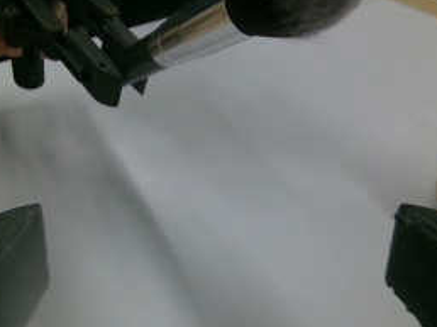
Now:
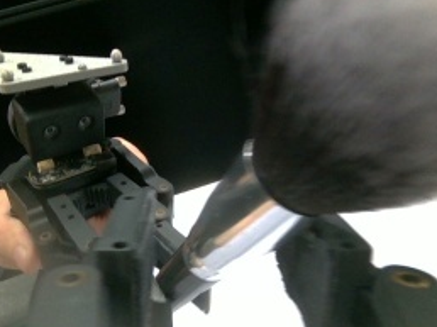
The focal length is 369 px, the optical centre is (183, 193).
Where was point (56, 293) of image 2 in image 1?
moved
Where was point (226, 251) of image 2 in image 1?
moved
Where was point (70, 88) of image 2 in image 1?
out of view
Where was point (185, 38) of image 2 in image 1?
out of view
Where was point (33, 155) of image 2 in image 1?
moved
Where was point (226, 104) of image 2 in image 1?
out of view
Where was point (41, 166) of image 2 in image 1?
out of view
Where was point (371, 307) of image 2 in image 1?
on the gripper
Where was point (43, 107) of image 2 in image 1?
out of view
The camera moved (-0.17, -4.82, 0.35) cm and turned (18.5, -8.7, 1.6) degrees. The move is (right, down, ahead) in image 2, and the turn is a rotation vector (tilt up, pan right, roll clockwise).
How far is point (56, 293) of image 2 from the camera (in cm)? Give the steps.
Same point in image 1: it moved, so can't triangulate
Depth ≈ 6.7 cm
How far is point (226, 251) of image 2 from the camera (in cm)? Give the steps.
Same point in image 1: it moved, so can't triangulate
Depth ≈ 10.4 cm
